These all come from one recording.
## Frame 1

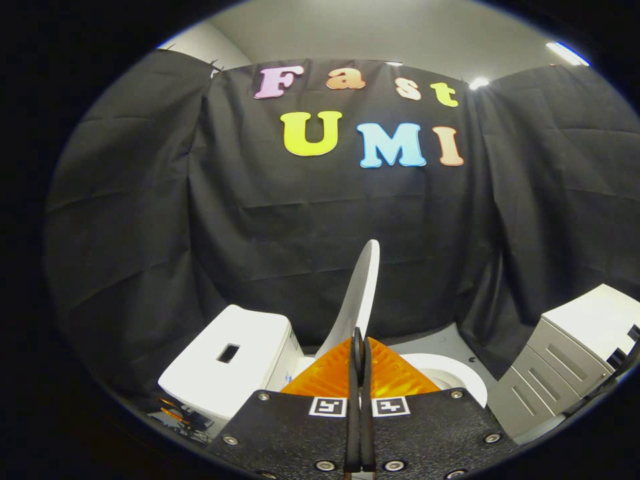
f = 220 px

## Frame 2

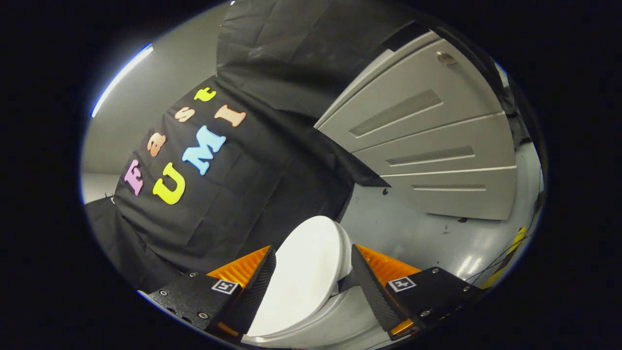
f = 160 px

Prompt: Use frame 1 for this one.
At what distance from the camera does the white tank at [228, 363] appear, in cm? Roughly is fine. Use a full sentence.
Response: The z-distance from the camera to the white tank at [228, 363] is 31 cm.

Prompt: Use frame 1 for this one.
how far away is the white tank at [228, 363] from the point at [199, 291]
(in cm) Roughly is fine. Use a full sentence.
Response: The distance separating the point at [199, 291] and the white tank at [228, 363] is roughly 78 cm.

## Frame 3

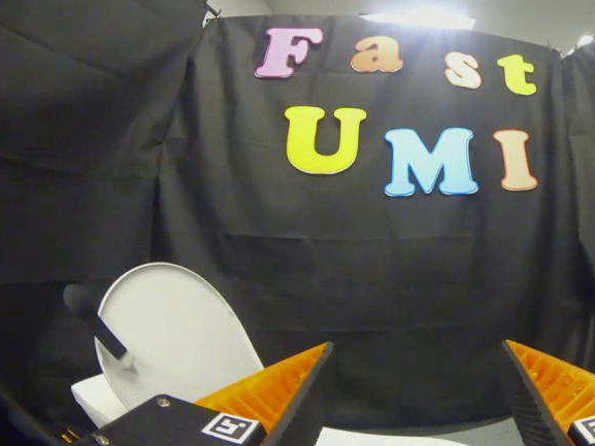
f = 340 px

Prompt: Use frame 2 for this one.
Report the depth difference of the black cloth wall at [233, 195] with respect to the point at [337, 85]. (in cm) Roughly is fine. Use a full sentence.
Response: Relative to the camera, the black cloth wall at [233, 195] is deeper than the point at [337, 85] by 27 cm.

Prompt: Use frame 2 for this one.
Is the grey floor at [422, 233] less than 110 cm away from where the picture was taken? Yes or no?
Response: yes

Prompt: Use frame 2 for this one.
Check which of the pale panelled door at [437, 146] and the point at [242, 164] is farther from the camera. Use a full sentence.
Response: Measured from the camera, the farther of the pale panelled door at [437, 146] and the point at [242, 164] is the point at [242, 164].

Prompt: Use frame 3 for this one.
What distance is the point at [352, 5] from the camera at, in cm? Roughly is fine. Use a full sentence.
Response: The z-distance from the camera to the point at [352, 5] is 300 cm.

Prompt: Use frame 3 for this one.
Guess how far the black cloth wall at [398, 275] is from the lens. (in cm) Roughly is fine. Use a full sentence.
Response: The distance from the camera to the black cloth wall at [398, 275] is 116 cm.

